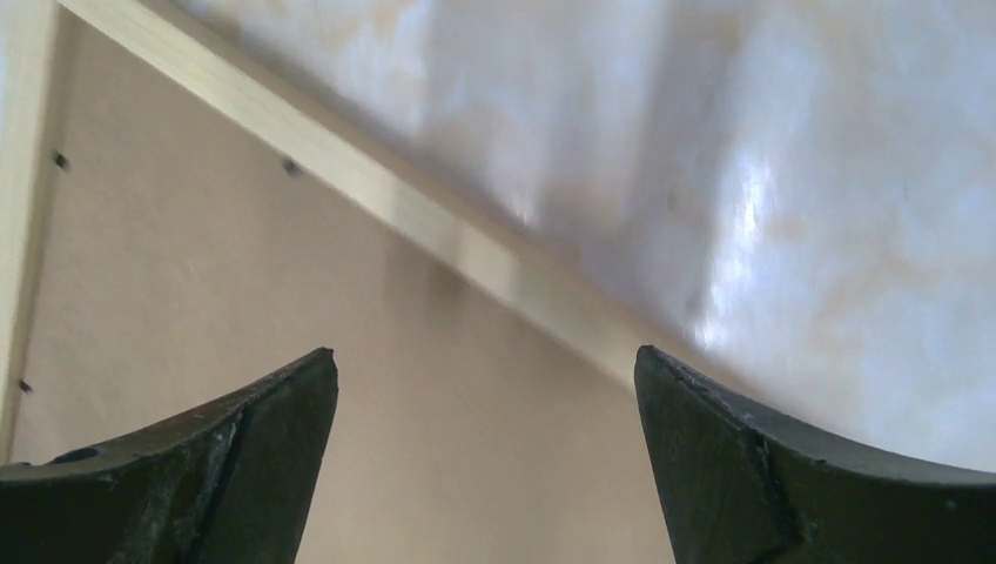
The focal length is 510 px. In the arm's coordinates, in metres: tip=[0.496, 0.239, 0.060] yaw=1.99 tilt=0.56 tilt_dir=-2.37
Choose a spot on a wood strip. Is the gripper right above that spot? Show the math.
Wood strip: pixel (471, 243)
Where the gripper would land: (505, 313)
Error right in the picture ≈ -0.011 m
Error up in the picture ≈ 0.025 m
Picture right, in the arm's axes = (cos(yaw), sin(yaw)) = (cos(1.99), sin(1.99)) = (-0.407, 0.913)
Picture up, in the arm's axes = (-sin(yaw), cos(yaw)) = (-0.913, -0.407)
Move = error right × picture right + error up × picture up = -0.011 × (-0.407, 0.913) + 0.025 × (-0.913, -0.407) = (-0.018, -0.020) m
New position = tip + move = (0.496, 0.239) + (-0.018, -0.020) = (0.478, 0.219) m
Length of the move = √((-0.018)² + (-0.020)²) = 0.027 m
Lined up (within 0.02 m)? 0.027 ≥ 0.02, so no
